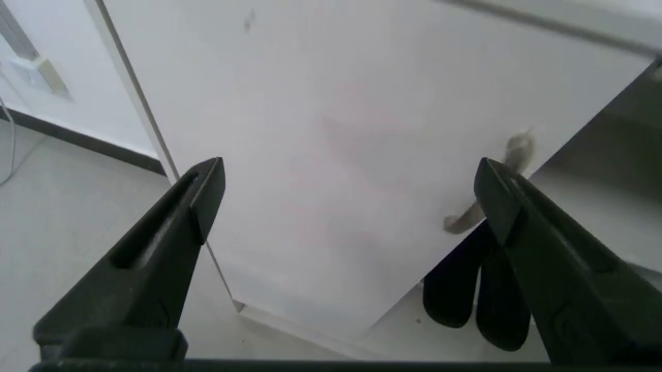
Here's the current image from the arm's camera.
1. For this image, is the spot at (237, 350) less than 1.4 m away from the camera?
yes
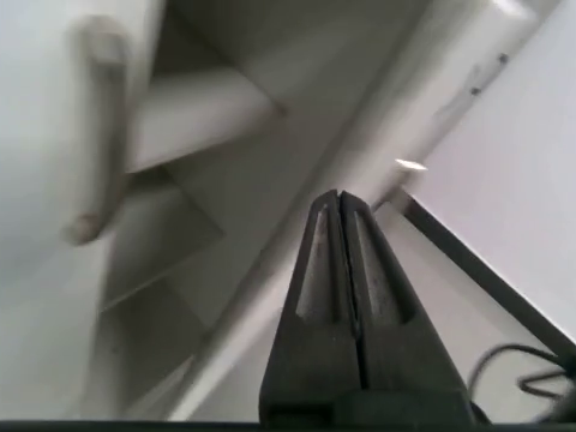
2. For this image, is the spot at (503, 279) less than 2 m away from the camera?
yes
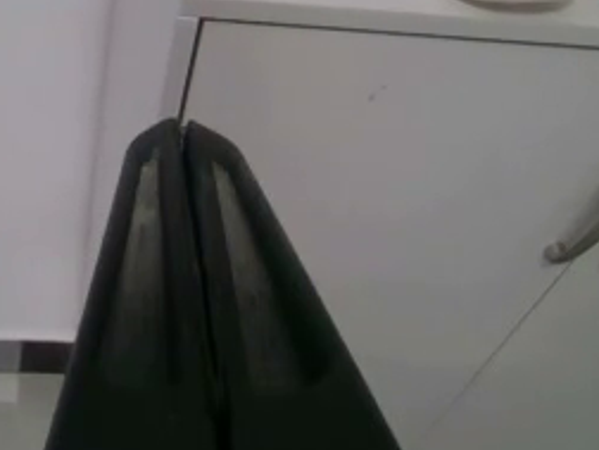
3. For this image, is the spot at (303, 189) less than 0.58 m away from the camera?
yes
